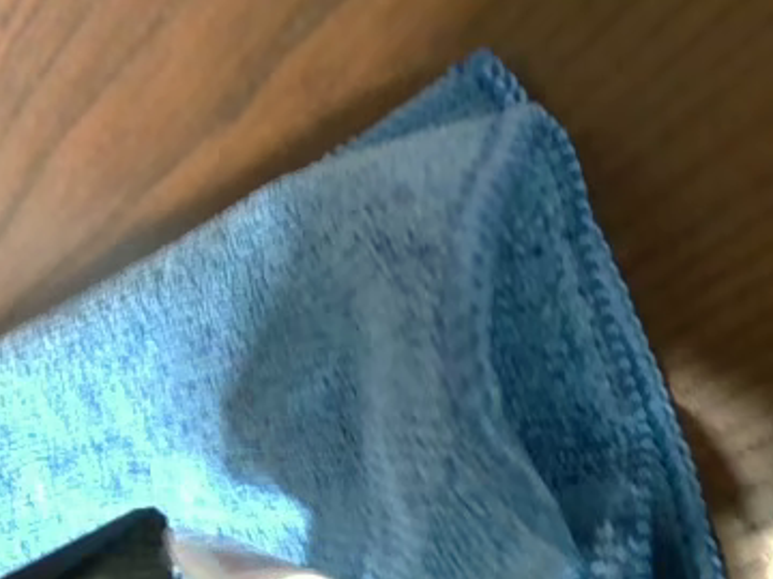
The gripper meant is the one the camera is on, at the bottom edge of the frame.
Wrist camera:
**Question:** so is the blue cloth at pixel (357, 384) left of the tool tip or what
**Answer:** Yes

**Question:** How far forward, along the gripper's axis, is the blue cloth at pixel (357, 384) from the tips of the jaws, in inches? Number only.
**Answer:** 0.6

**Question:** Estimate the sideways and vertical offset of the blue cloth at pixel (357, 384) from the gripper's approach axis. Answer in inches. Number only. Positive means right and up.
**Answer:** (-0.7, 0.8)

